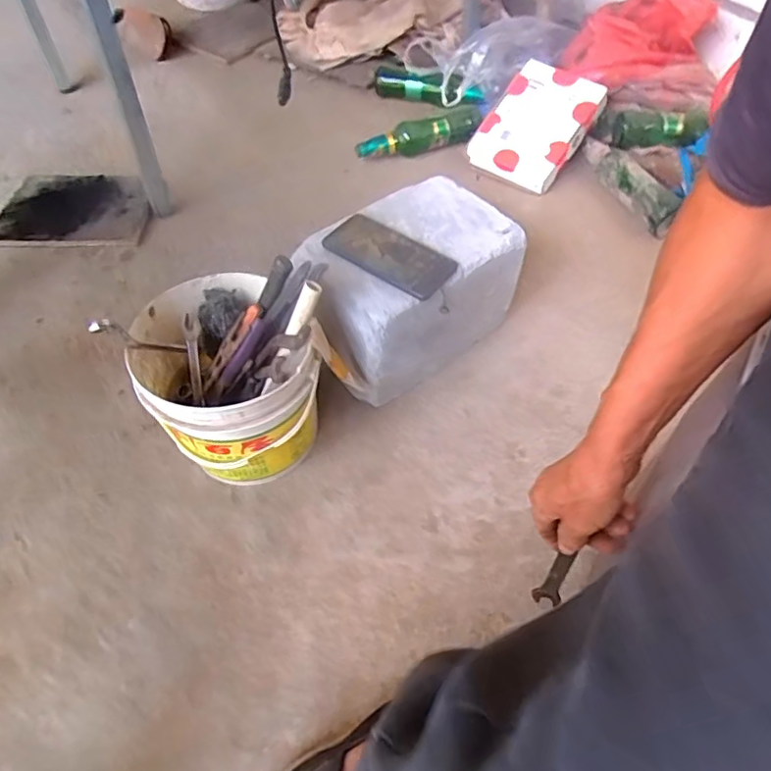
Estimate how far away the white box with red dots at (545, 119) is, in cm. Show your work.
Edge pixels: (570, 72), (502, 179)
Actual span: about 25.3 cm
Span in pixels = sqrt((570 - 502)^2 + (179 - 72)^2) = 127 px
Focal length: about 570 px
Depth = focal length * actual span / span in pixels = 570 * 25.3 / 127 = 113.6 cm
